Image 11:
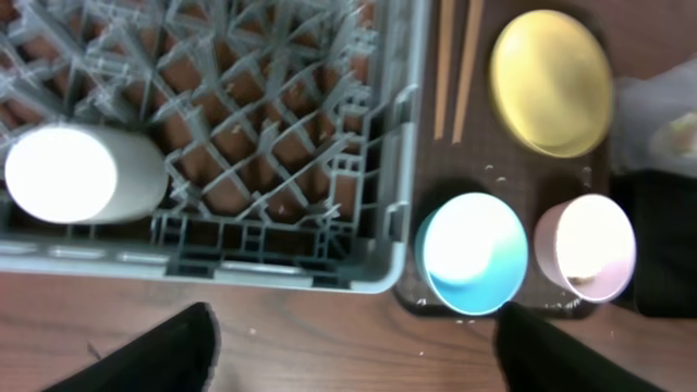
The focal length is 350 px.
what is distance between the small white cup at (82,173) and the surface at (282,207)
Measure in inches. approx. 6in
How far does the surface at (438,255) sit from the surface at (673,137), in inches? approx. 13in
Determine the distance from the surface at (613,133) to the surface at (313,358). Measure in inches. approx. 19in
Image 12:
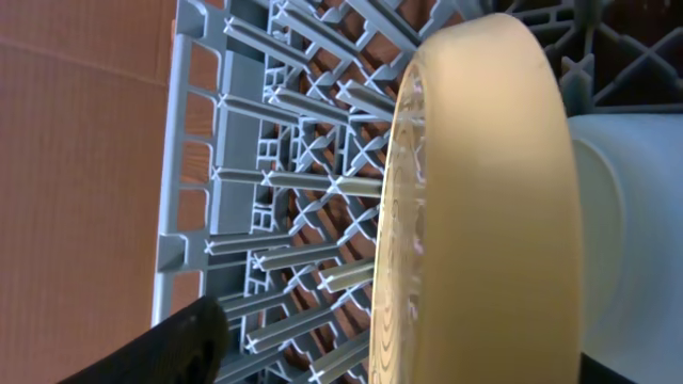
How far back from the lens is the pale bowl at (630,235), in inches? approx. 4in
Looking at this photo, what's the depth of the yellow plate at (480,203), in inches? approx. 3in
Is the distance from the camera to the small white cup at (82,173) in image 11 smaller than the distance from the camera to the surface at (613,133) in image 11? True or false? true
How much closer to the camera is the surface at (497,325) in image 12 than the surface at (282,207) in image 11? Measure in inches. 11in
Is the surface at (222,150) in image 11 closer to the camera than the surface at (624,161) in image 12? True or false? false
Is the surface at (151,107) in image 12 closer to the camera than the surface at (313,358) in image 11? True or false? false
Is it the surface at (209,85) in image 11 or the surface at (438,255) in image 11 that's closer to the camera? the surface at (209,85) in image 11
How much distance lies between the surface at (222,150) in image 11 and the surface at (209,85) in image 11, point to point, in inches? approx. 2in
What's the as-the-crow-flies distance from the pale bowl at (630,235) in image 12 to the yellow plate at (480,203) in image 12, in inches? approx. 2in
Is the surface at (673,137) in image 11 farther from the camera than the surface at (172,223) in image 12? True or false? true
